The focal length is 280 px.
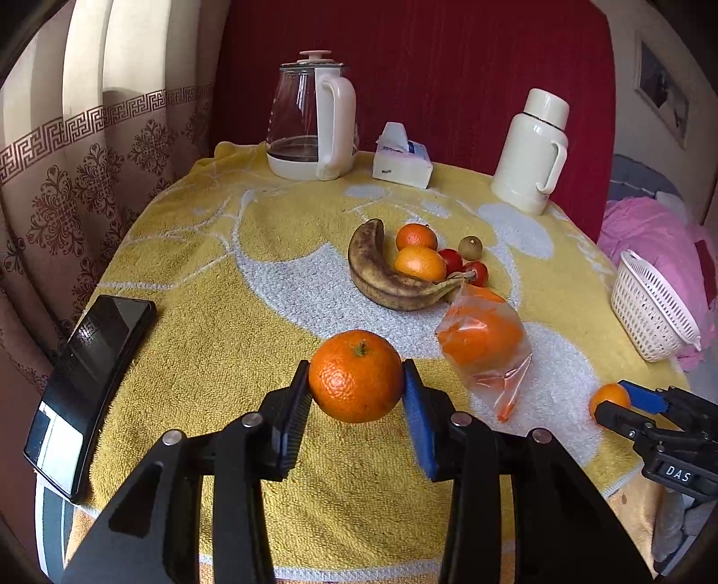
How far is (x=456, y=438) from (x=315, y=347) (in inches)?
4.88

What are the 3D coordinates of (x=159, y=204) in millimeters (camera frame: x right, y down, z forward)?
(-249, -116, 270)

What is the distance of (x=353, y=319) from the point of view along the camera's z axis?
202mm

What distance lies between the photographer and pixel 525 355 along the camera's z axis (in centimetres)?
14.5

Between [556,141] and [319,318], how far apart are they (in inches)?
19.31

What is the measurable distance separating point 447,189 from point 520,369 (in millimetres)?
366

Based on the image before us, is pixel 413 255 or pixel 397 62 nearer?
pixel 413 255

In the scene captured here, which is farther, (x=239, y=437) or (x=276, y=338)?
(x=276, y=338)

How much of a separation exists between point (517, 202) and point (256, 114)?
0.87 metres

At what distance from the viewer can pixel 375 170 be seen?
1.318 feet

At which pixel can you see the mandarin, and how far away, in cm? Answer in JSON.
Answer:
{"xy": [356, 376], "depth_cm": 9.7}

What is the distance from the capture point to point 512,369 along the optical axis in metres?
0.15

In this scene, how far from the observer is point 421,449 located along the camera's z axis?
0.235 feet

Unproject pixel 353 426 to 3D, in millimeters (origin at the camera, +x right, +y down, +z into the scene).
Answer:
(-1, 73, 143)

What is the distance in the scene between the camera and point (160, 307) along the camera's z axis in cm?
18.1

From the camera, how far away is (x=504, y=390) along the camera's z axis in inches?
5.78

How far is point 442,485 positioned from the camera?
0.383 ft

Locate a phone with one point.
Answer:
(90, 382)

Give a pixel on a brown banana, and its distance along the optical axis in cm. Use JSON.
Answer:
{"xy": [386, 279], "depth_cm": 20.0}

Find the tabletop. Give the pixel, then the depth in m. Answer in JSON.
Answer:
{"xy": [225, 315], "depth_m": 0.187}

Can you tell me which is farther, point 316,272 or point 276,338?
point 316,272
